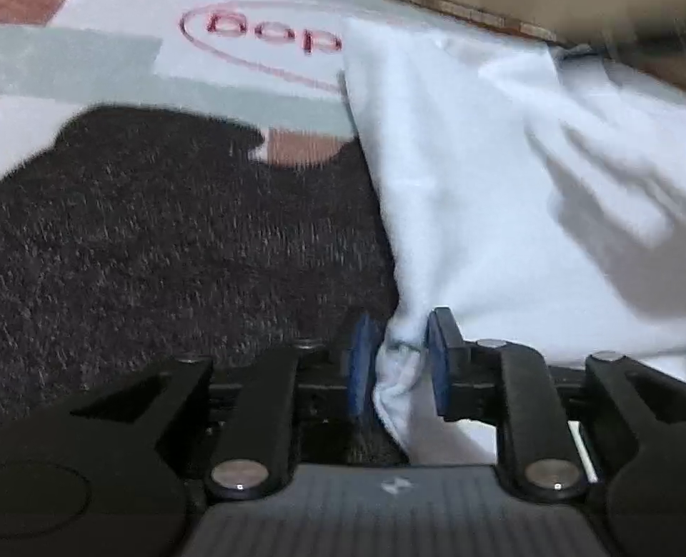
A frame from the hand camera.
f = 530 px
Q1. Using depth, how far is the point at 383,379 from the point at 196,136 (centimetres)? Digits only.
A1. 13.0

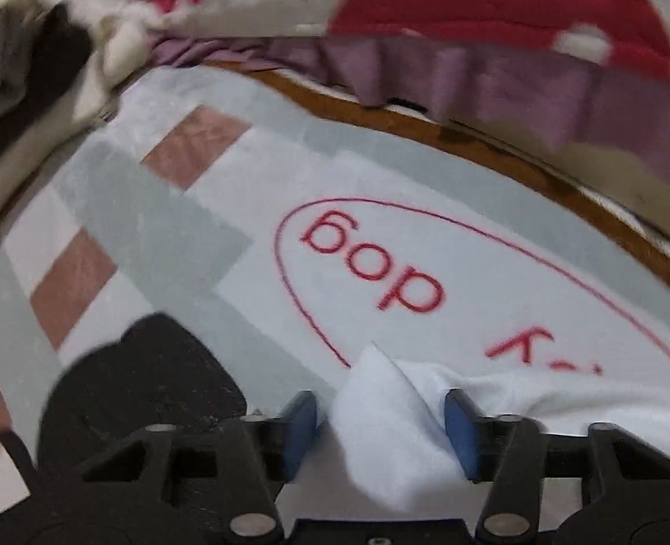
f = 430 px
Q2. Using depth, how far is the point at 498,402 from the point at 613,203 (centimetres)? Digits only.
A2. 12.2

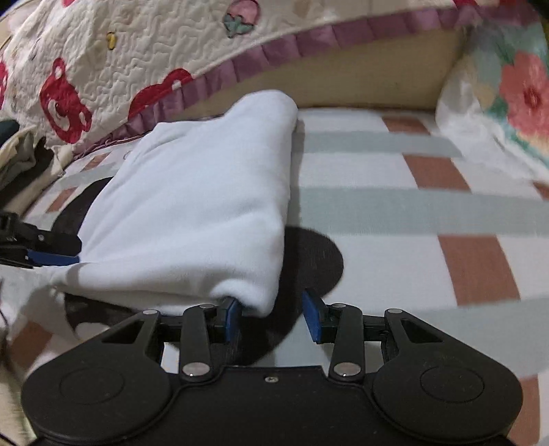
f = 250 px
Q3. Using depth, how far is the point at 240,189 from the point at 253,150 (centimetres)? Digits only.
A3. 5.4

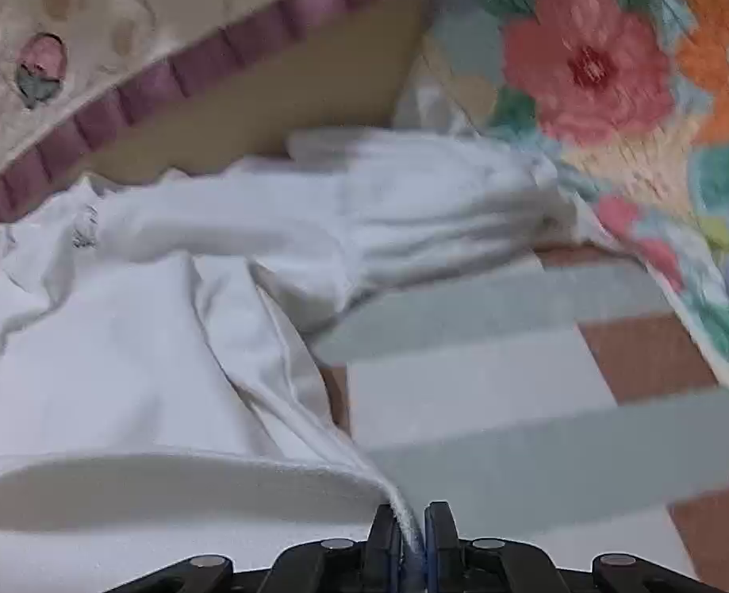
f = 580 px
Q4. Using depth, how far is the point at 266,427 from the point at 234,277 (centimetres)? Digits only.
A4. 13.2

